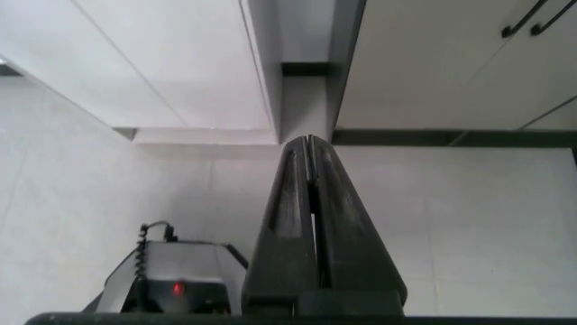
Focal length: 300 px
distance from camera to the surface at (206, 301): 873 mm
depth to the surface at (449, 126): 1231 mm
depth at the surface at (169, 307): 832 mm
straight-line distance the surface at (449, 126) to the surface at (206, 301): 1140 mm
